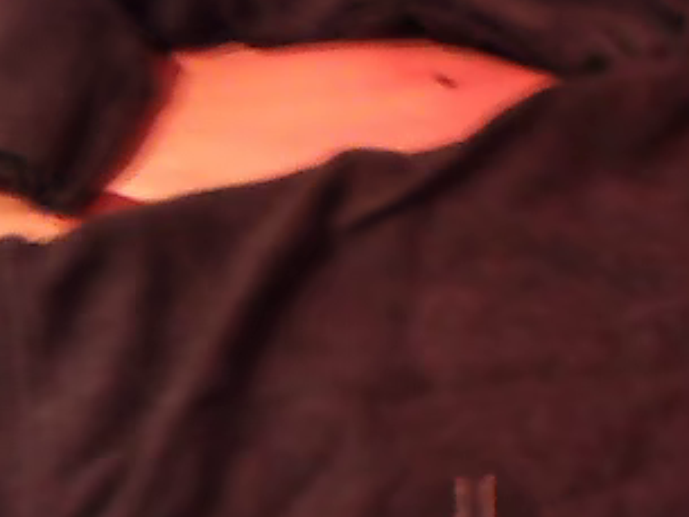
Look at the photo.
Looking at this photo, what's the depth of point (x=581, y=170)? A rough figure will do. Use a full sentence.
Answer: From the viewpoint of this photo, point (x=581, y=170) is 37 centimeters away.
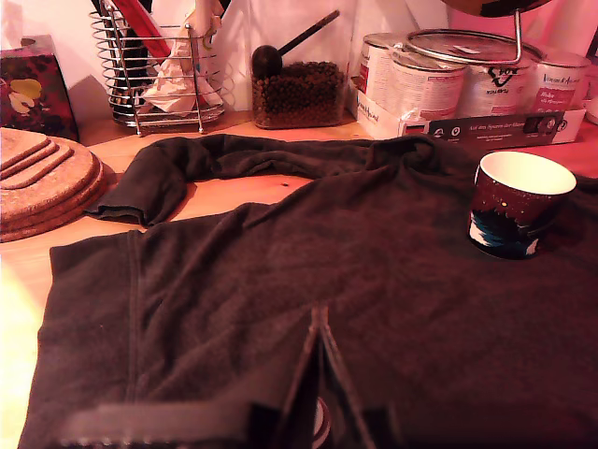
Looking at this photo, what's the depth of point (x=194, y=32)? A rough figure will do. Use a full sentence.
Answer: From the viewpoint of this photo, point (x=194, y=32) is 54 centimeters away.
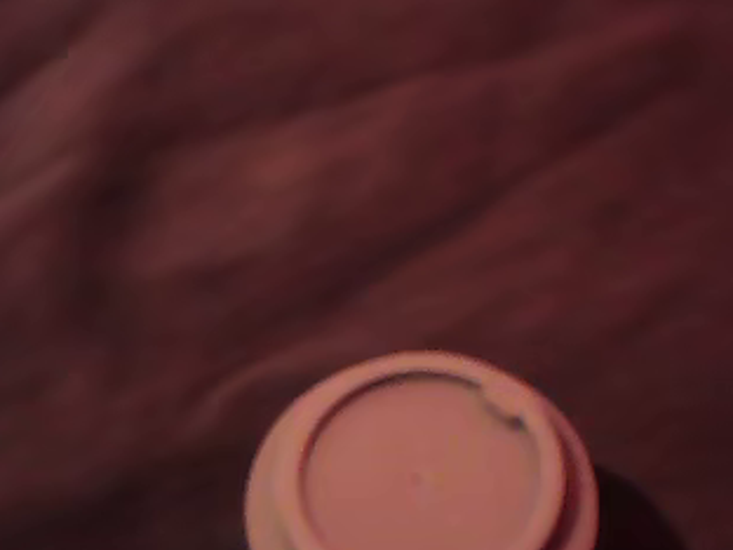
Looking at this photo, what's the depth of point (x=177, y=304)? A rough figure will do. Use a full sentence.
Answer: From the viewpoint of this photo, point (x=177, y=304) is 17 centimeters away.
